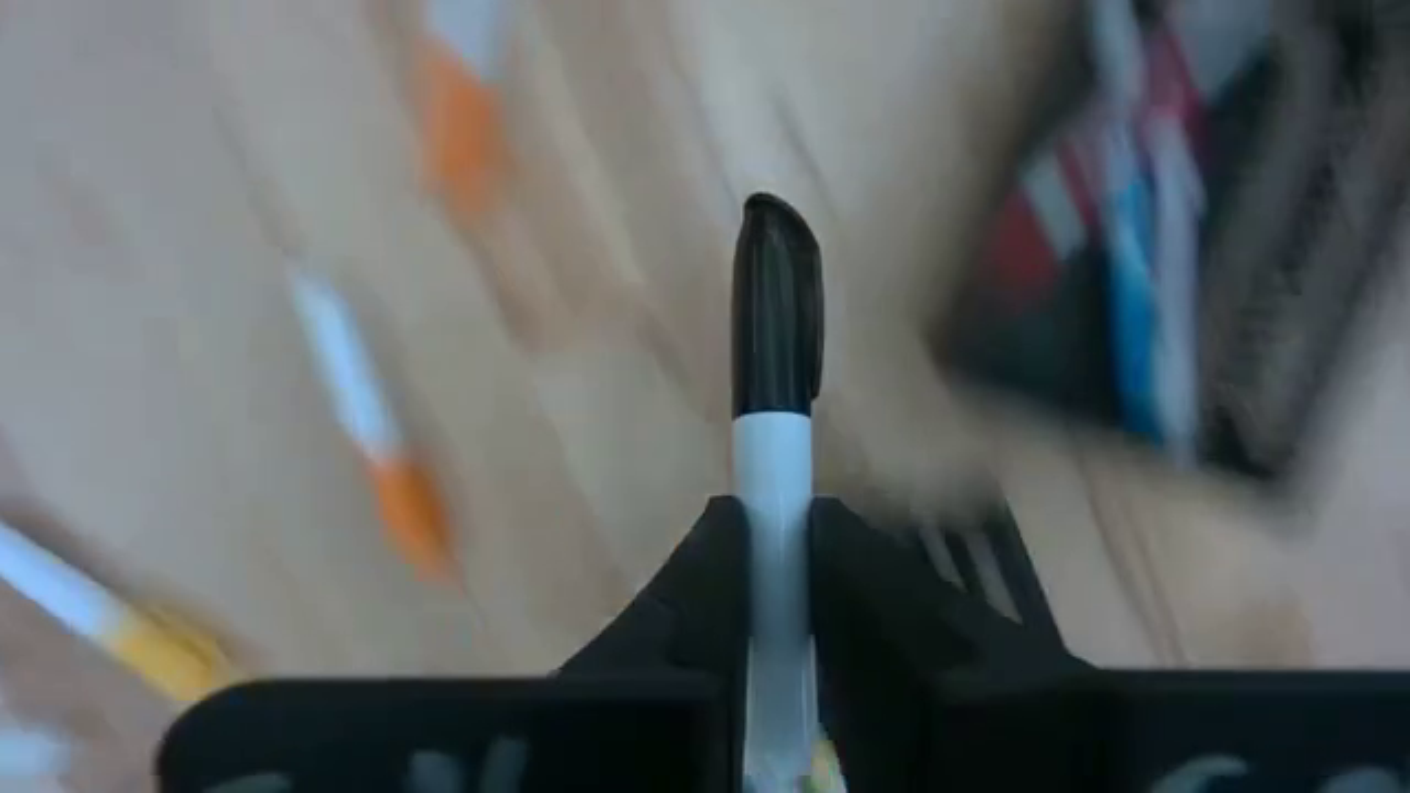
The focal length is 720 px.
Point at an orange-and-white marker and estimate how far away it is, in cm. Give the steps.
Pixel: (408, 503)
Endpoints: (309, 276), (440, 577)
Span in the image = √((440 − 309)² + (577 − 276)²) = 328 px
True span ≈ 9.7 cm
Distance from the camera = focal length × true span ÷ span in the image = 720 × 9.7 ÷ 328 = 21.3 cm
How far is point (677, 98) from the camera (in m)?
0.212
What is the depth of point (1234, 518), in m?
0.252
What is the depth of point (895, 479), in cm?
23.4
